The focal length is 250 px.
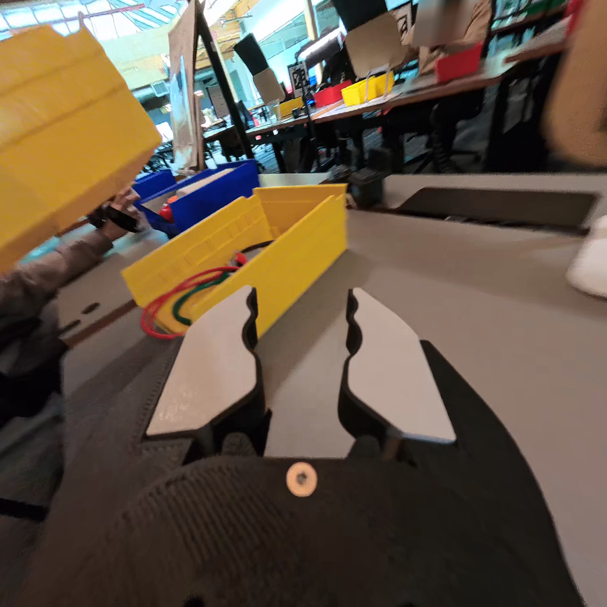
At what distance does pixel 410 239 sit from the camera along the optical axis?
0.403m

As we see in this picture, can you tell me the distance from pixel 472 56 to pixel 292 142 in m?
1.698

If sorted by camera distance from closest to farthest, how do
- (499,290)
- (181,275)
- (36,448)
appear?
(499,290) < (181,275) < (36,448)

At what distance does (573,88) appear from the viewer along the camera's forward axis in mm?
190

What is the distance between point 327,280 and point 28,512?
0.961 m

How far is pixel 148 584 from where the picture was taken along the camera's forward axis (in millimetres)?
38

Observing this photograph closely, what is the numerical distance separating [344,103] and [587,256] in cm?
239.3

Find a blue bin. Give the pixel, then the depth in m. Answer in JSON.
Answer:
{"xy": [210, 193], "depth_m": 0.650}

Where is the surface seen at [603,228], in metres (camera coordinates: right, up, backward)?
(0.353, 0.089, -0.299)

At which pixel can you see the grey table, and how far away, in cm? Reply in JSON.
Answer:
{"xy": [460, 328], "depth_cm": 26.3}

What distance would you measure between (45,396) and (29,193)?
2.971 feet

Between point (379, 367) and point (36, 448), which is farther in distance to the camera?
point (36, 448)

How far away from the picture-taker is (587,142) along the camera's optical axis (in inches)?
7.52

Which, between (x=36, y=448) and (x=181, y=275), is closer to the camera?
(x=181, y=275)

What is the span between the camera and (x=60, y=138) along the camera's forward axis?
0.737ft

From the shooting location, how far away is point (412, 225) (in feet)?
1.412

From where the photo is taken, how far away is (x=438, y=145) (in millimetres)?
1516

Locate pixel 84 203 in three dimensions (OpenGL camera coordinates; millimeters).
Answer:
(-226, 103, -263)

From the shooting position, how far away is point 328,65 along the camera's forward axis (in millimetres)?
2466
